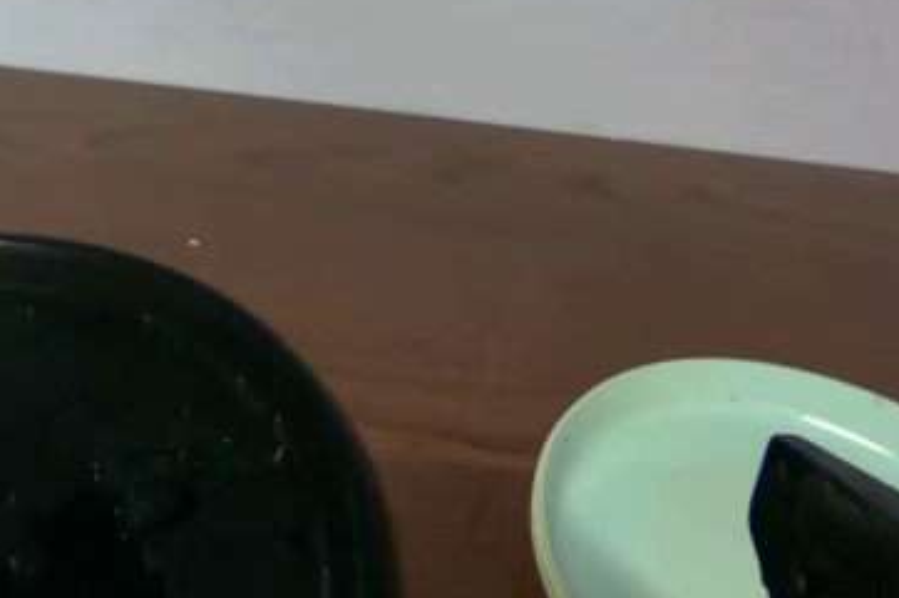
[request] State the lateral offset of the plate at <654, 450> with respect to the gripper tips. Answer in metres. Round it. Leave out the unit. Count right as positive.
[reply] 0.12
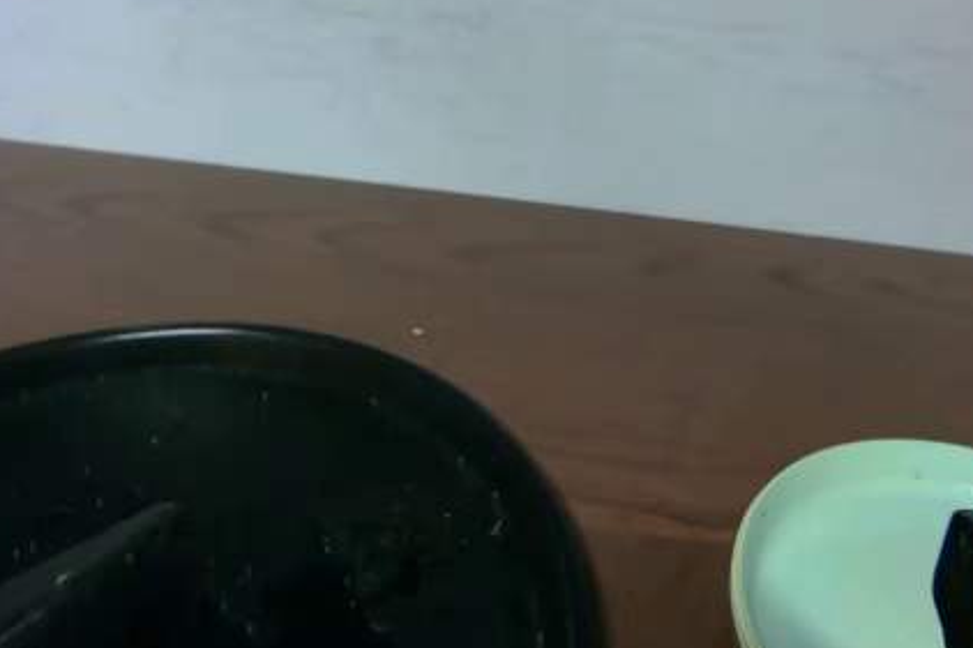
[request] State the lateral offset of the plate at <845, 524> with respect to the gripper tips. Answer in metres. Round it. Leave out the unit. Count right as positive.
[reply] 0.12
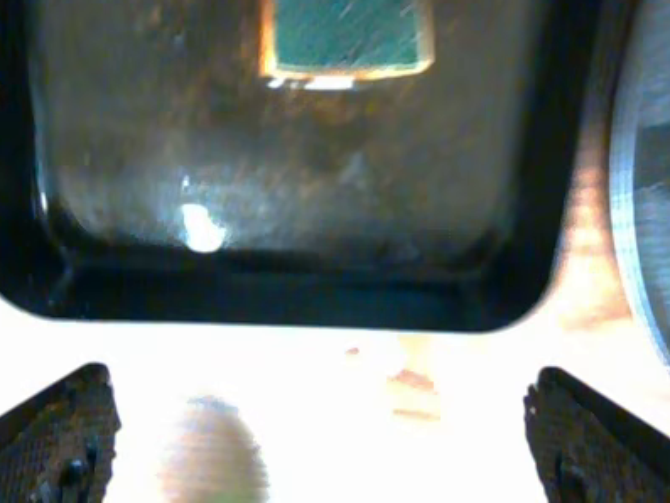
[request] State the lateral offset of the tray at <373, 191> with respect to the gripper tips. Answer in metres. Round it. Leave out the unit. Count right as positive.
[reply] 0.02
